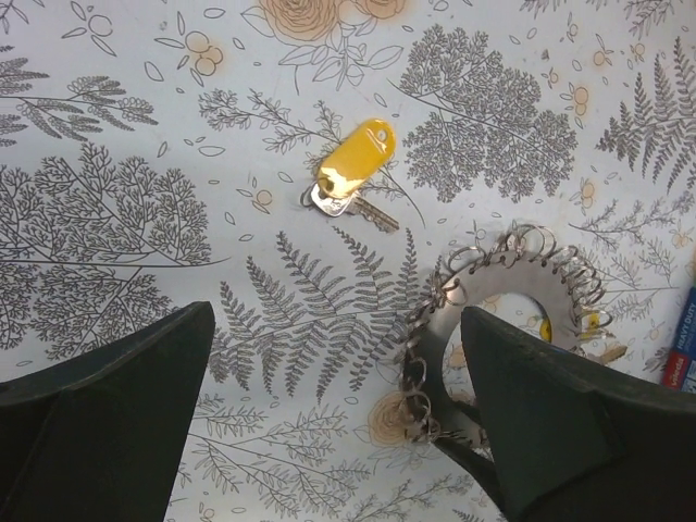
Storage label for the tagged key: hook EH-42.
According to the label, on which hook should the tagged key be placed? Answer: The tagged key should be placed on hook EH-42.
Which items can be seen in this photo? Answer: The photo shows a key with a yellow tag, a curved metallic object fitted with many small rings, part of another yellow item beyond it, a red and blue object at the right edge, and a cloth printed with plants.
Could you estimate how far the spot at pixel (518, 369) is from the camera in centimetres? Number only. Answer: 10.2
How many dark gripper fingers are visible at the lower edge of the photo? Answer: Two gripper fingers.
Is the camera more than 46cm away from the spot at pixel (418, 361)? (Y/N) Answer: N
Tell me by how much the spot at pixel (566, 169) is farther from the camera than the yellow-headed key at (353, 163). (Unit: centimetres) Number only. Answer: 5.3
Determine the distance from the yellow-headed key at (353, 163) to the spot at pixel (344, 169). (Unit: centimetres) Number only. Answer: 0.6
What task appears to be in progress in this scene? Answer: The gripper appears to be handling or approaching items on the patterned surface, possibly to sort or pick up keys, although the exact task is not certain.
